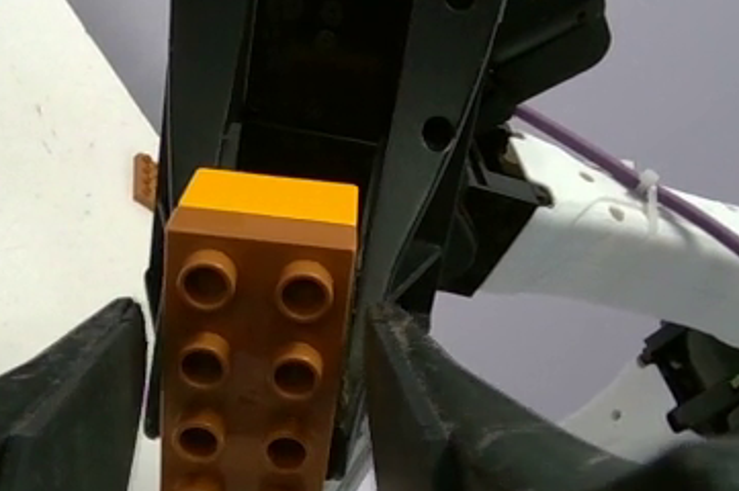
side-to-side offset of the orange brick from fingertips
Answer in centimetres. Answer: right 0.2 cm
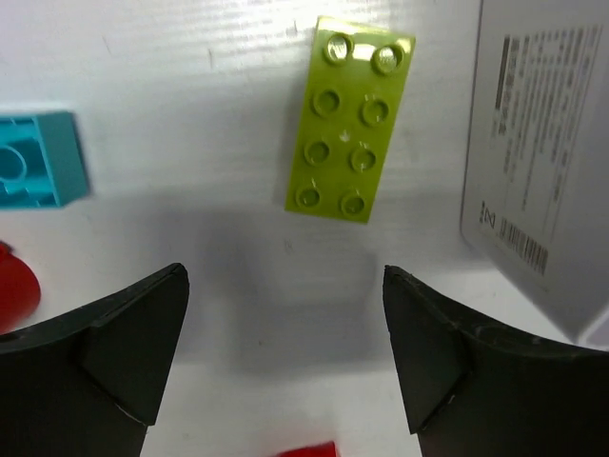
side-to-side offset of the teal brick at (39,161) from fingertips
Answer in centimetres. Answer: left 8.5 cm
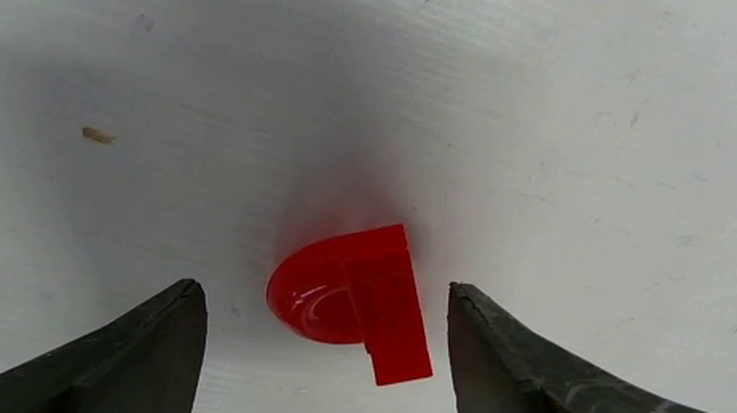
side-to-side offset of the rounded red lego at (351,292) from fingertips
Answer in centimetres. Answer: right 0.6 cm
